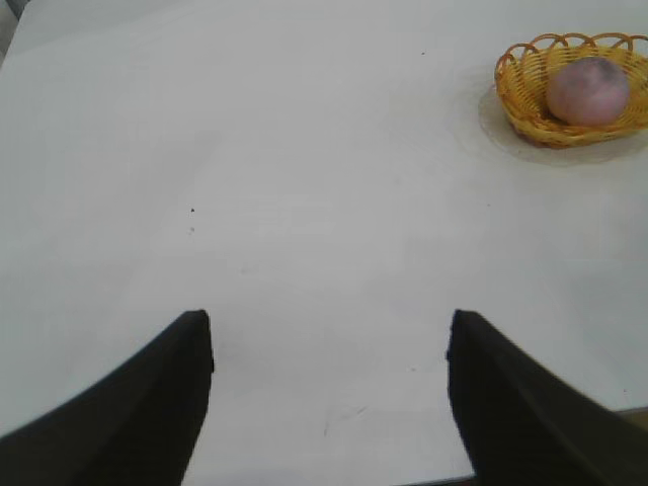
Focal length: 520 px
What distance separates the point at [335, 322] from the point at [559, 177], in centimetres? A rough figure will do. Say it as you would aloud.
twenty-three centimetres
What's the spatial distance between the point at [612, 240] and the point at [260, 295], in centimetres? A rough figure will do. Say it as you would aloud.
twenty-eight centimetres
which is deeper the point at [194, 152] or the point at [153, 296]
the point at [194, 152]
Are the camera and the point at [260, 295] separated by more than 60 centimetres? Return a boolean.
false
